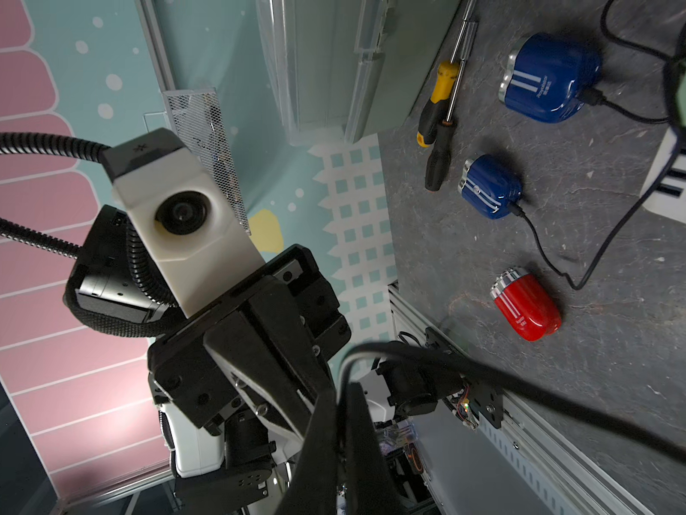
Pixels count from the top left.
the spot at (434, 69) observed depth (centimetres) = 40
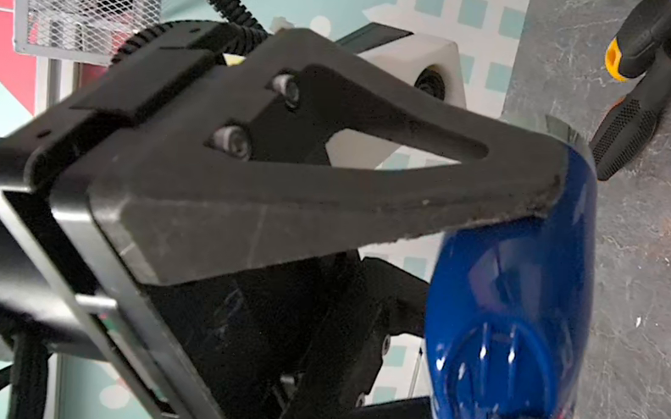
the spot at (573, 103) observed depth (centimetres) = 43
